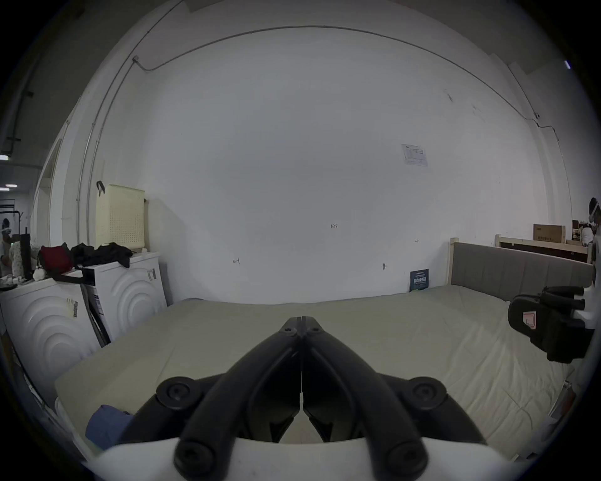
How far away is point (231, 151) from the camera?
3.506 feet

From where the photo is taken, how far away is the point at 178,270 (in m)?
1.130

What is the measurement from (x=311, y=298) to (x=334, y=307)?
0.205m

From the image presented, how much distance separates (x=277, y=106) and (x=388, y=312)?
150.2 centimetres

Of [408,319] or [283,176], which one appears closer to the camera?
[408,319]

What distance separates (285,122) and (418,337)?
1428mm

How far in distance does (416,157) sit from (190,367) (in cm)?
174.8

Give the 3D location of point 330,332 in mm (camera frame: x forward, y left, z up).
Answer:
(688, -124, -390)

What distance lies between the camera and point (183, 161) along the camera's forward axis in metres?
1.076

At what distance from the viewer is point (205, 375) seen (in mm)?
411

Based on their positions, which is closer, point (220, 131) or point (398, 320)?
point (398, 320)

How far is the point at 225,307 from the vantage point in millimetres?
978

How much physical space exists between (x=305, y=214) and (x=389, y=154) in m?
0.749

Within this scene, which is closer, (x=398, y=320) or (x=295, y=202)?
(x=398, y=320)

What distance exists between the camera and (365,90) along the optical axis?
3.349ft

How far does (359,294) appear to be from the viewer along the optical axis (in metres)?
1.114

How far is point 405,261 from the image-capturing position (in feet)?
3.608

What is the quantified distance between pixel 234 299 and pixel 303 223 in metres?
0.697

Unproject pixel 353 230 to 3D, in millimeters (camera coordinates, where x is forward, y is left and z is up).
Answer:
(1092, -331, 71)

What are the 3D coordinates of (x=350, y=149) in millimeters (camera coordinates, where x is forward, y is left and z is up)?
(1059, -329, 612)

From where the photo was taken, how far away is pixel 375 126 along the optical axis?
1043 millimetres
